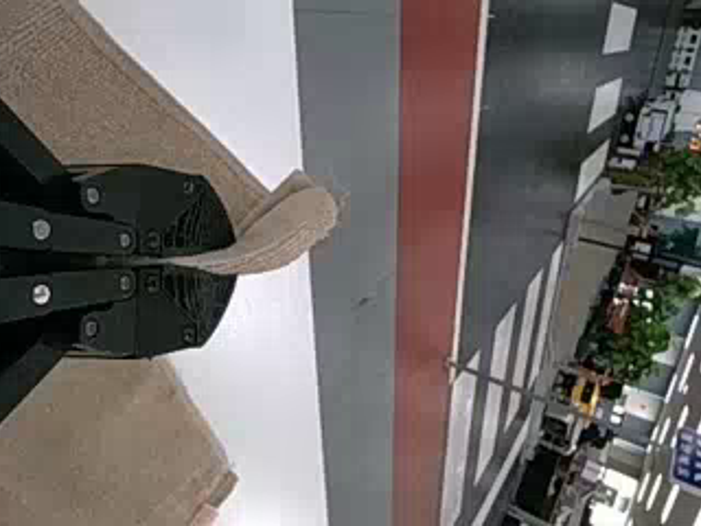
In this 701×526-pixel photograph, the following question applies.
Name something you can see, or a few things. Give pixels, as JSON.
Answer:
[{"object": "towel", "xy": [288, 233]}]

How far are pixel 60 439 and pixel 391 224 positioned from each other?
86.10 inches

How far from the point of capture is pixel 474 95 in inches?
111.37

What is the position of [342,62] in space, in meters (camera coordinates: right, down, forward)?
(-0.026, -0.776, 1.837)

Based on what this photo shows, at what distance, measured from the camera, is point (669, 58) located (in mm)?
10526

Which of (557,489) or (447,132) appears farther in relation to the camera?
(557,489)

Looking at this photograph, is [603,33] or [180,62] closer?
[180,62]

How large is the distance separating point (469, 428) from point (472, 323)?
1.397m

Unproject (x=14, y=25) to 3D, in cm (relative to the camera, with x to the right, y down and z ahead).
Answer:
(-19.4, -13.8, 29.2)

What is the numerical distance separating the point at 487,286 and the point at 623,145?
18.649 ft

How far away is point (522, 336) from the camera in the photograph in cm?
541.0

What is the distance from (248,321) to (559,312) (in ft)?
23.225

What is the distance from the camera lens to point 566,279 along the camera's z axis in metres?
6.610

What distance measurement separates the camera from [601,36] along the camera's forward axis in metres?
4.994

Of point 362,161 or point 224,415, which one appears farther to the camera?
point 362,161

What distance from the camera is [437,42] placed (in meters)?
2.339

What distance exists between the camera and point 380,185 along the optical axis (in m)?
2.313

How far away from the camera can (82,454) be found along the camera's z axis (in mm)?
396
